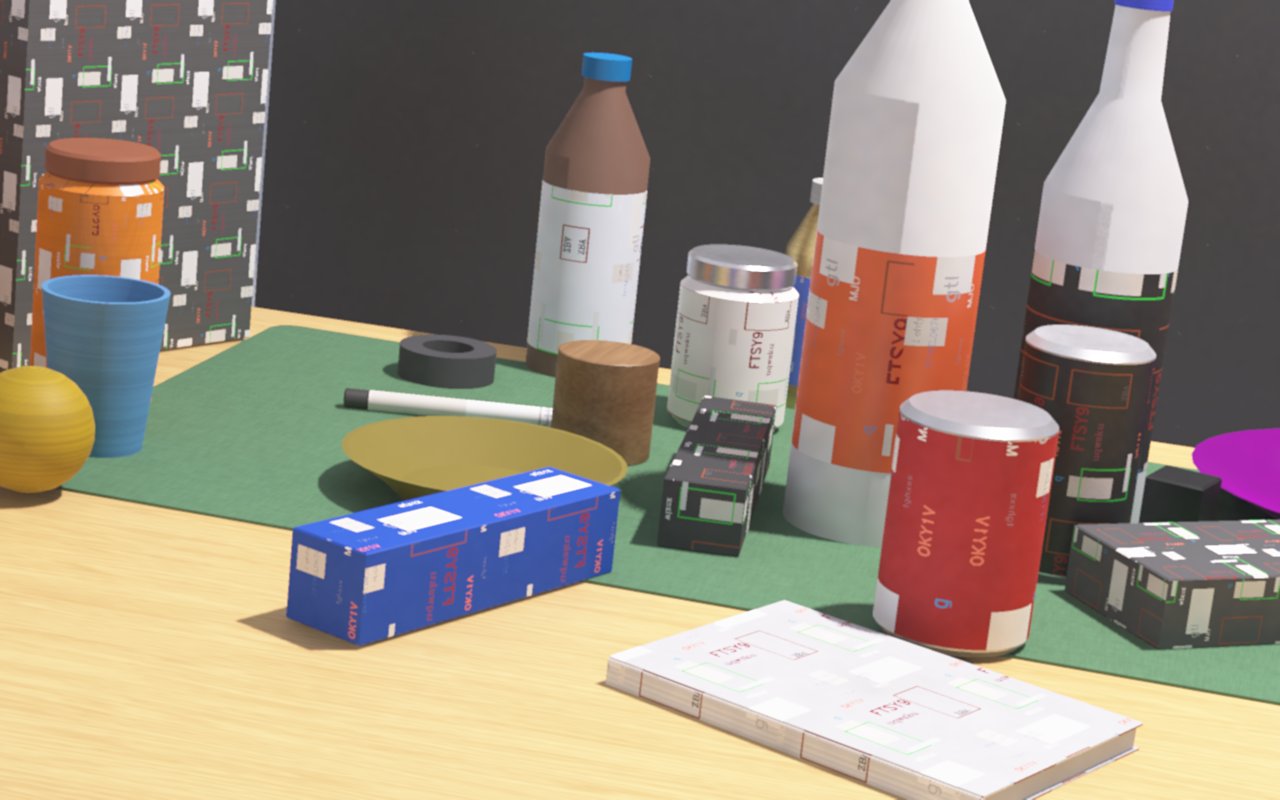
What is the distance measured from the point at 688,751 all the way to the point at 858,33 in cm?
101.0

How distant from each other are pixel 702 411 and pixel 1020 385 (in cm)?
19.7

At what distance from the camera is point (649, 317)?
6.865ft

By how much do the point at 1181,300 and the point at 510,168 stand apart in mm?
520

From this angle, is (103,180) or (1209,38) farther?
(1209,38)

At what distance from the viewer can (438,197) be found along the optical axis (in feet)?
6.910

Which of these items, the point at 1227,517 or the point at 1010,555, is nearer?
the point at 1010,555

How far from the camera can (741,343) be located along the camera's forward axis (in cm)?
156.9

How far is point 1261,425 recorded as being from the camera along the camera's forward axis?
2.013 metres

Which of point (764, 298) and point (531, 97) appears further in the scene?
point (531, 97)

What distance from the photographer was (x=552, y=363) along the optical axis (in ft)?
5.523

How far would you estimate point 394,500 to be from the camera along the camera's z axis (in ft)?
4.575

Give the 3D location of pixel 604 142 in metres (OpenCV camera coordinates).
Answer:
(-0.022, -0.157, 1.651)

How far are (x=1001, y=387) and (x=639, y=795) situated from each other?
1.046 m

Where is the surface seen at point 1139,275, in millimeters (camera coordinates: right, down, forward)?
(260, -65, 1406)

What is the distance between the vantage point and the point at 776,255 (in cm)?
160.2

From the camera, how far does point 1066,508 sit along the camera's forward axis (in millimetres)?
1360
